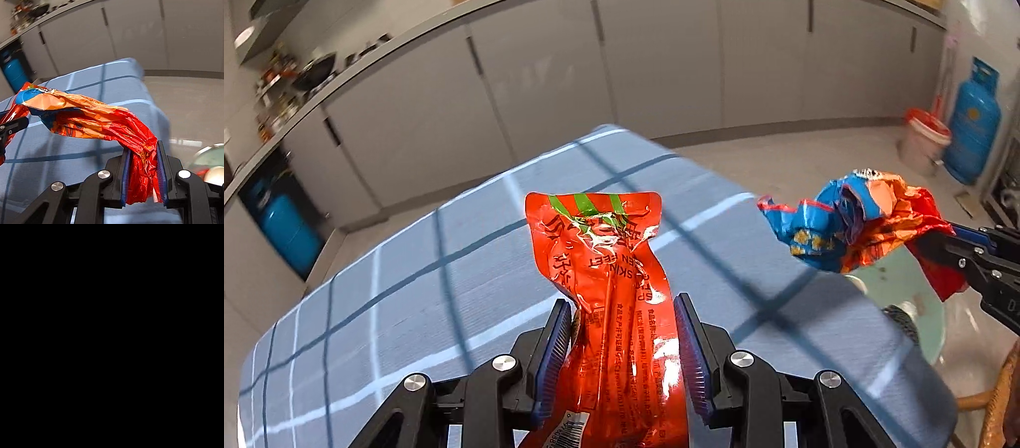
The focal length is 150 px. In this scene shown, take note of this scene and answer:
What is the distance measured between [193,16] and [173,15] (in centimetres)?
13.1

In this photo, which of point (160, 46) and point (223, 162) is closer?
point (223, 162)

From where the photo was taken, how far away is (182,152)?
0.684 m

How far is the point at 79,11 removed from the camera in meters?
1.049

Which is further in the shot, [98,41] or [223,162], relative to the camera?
[98,41]

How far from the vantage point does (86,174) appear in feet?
0.687

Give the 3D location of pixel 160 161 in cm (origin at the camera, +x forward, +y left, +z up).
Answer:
(8.8, -2.9, -3.1)

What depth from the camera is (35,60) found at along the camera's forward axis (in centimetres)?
170.4

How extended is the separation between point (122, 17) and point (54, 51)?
2.791ft

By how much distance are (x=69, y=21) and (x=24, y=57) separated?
1.027 meters

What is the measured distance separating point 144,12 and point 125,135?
103.9 cm

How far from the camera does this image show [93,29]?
1.121 meters

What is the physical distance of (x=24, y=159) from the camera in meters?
0.273

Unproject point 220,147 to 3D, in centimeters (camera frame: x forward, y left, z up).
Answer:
(24.4, -21.3, -7.4)

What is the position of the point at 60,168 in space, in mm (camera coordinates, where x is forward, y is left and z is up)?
(232, 89, -92)

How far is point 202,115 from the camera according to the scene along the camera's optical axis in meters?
0.797

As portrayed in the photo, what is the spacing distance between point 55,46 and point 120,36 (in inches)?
29.21

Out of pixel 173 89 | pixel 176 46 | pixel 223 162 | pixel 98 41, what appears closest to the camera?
pixel 223 162

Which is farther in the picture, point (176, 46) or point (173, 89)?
point (173, 89)

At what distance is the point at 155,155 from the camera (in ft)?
0.337

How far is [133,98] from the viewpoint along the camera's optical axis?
302 mm

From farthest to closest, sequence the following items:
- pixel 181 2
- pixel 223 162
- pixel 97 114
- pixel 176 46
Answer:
1. pixel 176 46
2. pixel 181 2
3. pixel 223 162
4. pixel 97 114

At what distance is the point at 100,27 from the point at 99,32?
0.046 m
